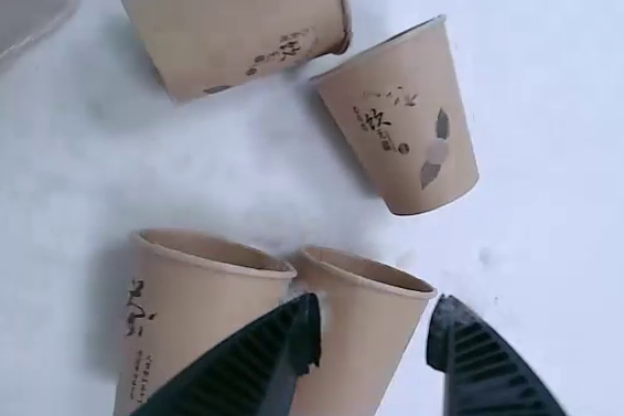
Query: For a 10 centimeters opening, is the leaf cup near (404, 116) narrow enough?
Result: yep
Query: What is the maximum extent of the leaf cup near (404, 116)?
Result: 8.2 centimeters
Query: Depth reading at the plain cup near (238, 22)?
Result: 20.4 centimeters
